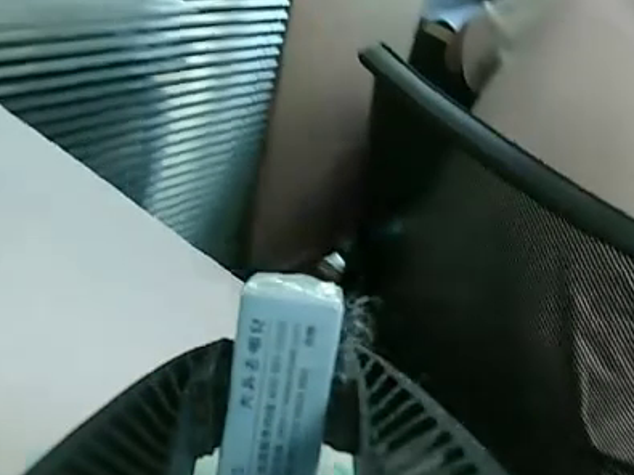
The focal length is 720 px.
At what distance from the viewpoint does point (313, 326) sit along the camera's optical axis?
0.123 meters

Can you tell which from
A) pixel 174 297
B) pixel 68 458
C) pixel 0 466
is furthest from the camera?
pixel 174 297

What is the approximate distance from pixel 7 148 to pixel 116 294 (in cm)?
19.9

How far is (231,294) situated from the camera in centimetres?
55.4

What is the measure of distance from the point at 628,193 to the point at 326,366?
0.579m

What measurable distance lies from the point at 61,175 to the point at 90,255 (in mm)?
109

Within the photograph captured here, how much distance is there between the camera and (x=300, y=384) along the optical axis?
0.405 ft

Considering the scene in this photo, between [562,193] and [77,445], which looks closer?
[77,445]

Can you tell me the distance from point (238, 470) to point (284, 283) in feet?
0.111

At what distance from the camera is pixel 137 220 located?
59.6cm

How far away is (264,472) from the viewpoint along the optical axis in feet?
0.413

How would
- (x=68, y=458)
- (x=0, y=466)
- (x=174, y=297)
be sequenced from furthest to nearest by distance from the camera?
(x=174, y=297), (x=0, y=466), (x=68, y=458)

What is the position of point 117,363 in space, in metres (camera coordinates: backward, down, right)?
(-0.467, 0.082, -0.129)

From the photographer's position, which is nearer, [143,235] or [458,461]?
[458,461]

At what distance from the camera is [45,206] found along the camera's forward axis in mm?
573

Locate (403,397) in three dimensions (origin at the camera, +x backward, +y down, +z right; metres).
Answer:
(-0.114, 0.025, 0.014)

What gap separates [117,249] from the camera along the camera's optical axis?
55.8cm

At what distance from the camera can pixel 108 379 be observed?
45.4cm

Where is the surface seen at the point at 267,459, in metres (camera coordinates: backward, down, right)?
(-0.125, 0.039, -0.009)

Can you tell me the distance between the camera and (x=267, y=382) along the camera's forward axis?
12.3 cm

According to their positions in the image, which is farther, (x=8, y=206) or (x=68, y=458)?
(x=8, y=206)
